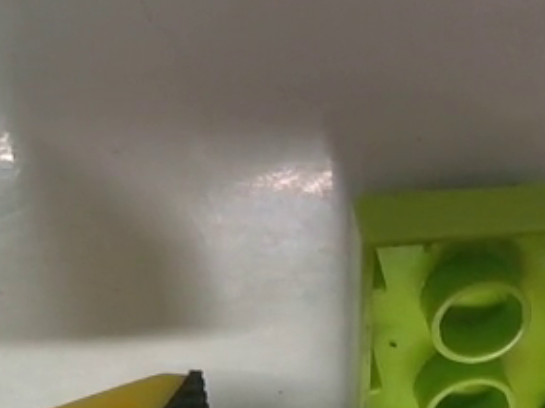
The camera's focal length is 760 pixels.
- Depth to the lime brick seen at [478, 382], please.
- About 101 millimeters
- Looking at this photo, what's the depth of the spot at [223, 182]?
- About 96 millimeters
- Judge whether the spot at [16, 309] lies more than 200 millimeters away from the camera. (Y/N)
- N
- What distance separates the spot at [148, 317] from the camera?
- About 106 millimeters
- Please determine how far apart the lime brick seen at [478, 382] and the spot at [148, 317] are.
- About 45 millimeters
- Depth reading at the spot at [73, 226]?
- About 98 millimeters
